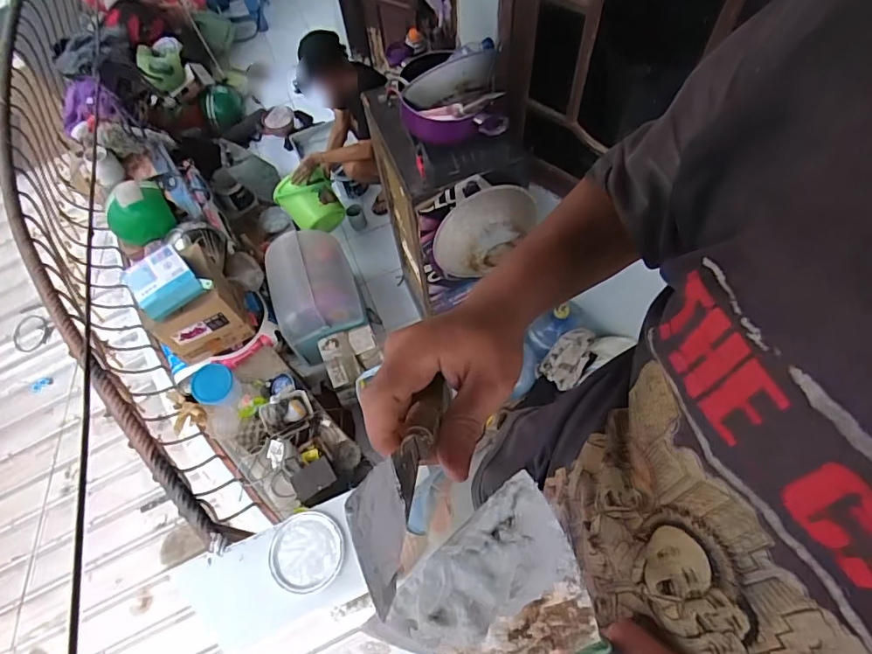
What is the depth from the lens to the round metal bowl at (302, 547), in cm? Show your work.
Edges: (306, 510), (306, 594)
Real span parallel to the image plane ≈ 19.4 cm
Span in pixels = 594 − 510 = 84 px
Focal length ≈ 510 px
Distance from the camera = focal length × real span / span in pixels = 510 × 19.4 / 84 = 117.8 cm
